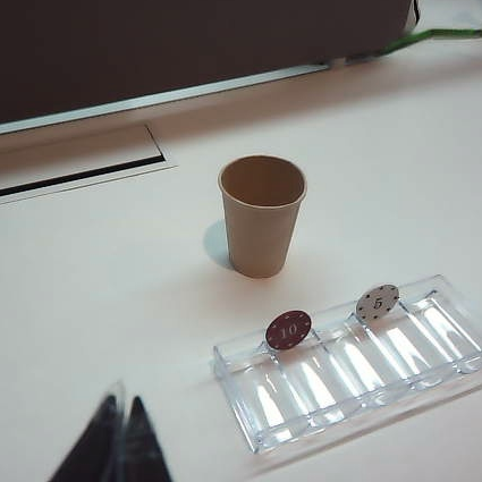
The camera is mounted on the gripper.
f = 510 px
How wide is the tan paper cup from the gripper's point of view?
Answer: approximately 59 millimetres
Determine the length of the tan paper cup.
Answer: approximately 109 millimetres
What's the range from the camera to the tray?
Answer: approximately 394 millimetres
